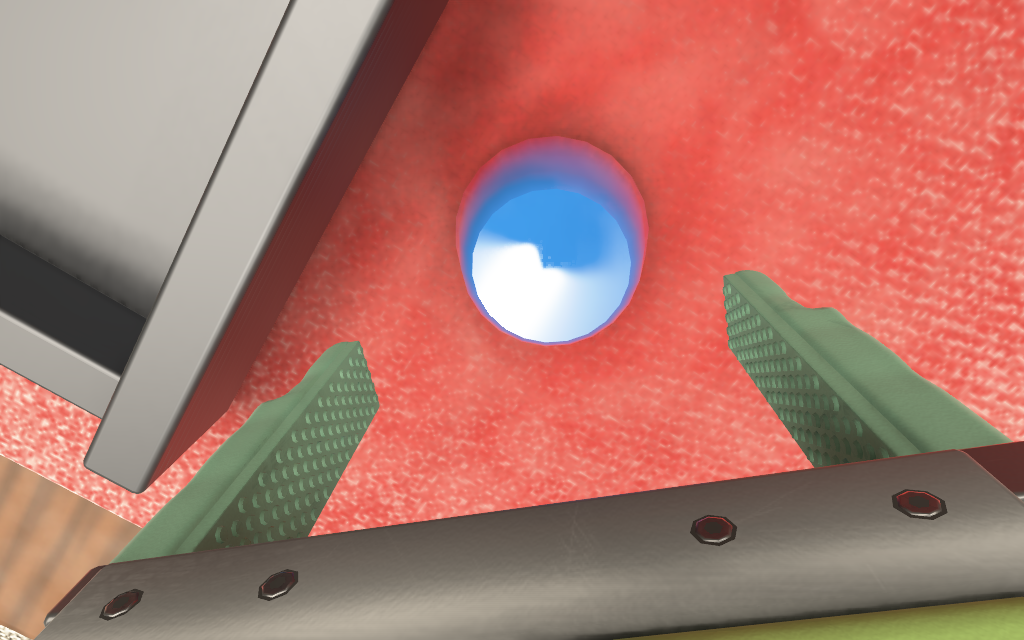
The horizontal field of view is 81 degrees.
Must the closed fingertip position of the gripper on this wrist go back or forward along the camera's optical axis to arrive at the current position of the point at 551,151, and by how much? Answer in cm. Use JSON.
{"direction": "forward", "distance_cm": 7.6}

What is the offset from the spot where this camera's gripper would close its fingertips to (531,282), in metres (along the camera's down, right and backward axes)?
(-0.023, -0.001, -0.060)

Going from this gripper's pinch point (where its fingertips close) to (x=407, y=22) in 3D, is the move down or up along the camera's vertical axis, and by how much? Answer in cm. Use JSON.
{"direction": "up", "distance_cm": 12.0}

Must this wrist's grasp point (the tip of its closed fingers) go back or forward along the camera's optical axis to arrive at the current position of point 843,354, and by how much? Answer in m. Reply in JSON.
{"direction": "back", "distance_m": 0.071}

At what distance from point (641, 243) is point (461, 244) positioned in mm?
75

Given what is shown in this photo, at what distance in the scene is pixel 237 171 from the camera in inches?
8.64

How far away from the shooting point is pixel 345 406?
17.0 centimetres

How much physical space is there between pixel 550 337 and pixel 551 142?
0.090 m

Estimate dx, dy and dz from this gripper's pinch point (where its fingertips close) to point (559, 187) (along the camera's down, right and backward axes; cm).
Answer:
(-5.9, 0.9, -4.6)

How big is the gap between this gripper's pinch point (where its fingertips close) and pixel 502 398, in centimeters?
16.3

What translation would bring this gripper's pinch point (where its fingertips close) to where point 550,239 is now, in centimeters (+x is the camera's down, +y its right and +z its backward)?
(-3.9, 0.6, -5.3)

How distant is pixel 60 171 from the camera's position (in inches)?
12.11

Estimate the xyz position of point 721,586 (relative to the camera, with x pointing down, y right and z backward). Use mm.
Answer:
(25, 20, -57)

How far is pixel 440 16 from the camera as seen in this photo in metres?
0.276

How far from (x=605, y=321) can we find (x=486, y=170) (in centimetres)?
9.0

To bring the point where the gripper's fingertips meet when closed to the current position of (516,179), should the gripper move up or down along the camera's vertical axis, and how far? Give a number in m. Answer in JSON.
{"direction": "up", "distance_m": 0.063}

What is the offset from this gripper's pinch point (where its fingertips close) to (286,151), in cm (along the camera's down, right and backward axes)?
(-6.8, -9.0, -3.0)

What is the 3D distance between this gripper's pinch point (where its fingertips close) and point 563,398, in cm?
16.1

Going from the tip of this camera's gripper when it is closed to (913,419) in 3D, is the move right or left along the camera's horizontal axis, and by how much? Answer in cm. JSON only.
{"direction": "right", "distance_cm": 5.2}

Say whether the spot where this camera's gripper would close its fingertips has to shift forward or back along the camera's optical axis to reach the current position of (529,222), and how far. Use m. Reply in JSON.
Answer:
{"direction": "forward", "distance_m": 0.051}
